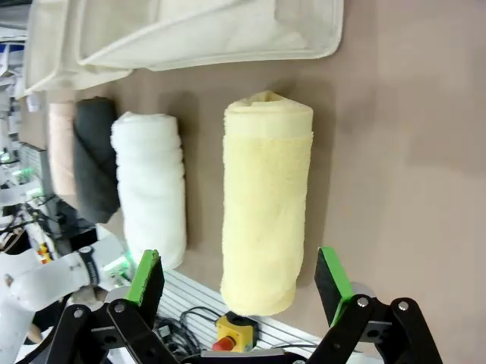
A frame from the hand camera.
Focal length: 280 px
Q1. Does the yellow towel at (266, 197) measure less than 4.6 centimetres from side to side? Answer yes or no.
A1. No.

